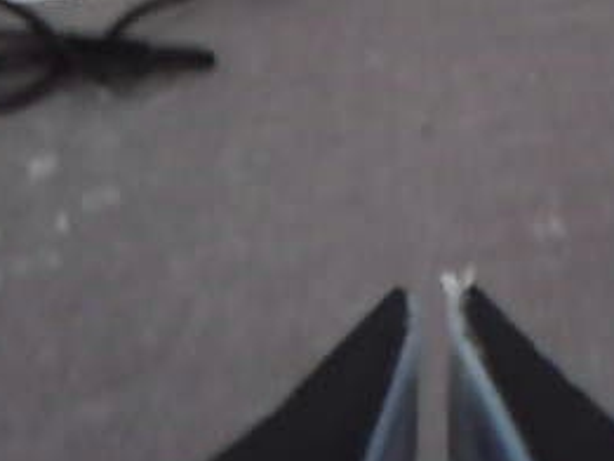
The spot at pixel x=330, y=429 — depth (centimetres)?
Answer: About 9.4 cm
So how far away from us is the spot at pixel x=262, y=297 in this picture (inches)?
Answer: About 16.0 in
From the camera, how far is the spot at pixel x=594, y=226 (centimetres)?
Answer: About 41.3 cm
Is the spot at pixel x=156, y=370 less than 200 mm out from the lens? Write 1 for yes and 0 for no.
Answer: 0
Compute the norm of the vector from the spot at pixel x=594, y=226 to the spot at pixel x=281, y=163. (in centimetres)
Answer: About 15.3 cm
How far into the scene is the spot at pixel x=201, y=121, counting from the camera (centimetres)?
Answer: About 54.5 cm
